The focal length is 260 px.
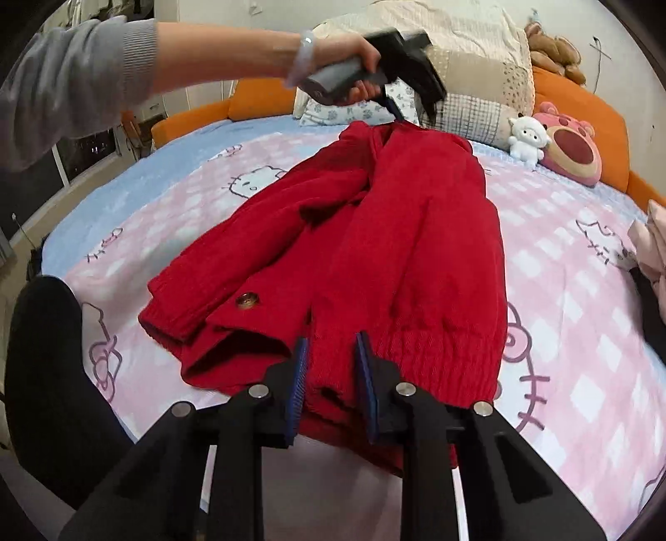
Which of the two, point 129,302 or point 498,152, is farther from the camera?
point 498,152

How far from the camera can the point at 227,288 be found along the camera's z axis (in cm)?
16.8

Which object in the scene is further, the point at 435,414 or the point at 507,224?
the point at 507,224

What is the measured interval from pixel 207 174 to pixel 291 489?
0.592 metres

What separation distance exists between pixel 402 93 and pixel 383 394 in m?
0.884

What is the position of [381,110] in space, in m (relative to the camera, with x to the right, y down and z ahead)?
(0.157, -0.526, 0.678)

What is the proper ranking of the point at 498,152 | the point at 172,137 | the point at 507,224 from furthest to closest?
the point at 172,137, the point at 498,152, the point at 507,224

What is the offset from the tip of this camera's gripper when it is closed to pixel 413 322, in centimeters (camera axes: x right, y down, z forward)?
(4.3, -1.1, 0.4)

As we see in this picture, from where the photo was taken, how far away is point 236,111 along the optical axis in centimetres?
100.1

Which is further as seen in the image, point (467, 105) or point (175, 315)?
point (467, 105)

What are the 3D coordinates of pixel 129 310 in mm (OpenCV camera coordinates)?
(-223, 38, 214)

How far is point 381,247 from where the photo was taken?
0.537 feet

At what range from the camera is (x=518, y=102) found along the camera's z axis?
1.668 ft

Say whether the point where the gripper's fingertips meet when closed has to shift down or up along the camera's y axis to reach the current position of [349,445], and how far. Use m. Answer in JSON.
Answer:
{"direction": "down", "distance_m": 0.057}

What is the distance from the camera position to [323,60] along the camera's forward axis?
173 millimetres

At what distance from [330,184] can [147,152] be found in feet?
7.057

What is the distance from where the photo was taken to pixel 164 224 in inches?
13.61

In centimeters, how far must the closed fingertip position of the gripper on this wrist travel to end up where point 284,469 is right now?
8.0

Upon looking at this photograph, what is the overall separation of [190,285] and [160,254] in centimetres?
18.7

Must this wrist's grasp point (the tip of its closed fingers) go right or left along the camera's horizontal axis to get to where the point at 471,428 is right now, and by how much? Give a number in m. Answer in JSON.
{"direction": "right", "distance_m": 0.041}

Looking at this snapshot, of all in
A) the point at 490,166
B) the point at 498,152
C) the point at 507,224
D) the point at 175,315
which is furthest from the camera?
the point at 498,152

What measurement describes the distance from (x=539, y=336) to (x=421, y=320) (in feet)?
0.392

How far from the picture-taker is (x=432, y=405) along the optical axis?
67 millimetres

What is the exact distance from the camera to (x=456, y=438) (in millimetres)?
63

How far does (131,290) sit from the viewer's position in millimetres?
237

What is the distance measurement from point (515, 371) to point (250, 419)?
0.168m

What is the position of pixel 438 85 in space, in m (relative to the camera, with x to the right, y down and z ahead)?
(0.130, -0.232, 0.228)
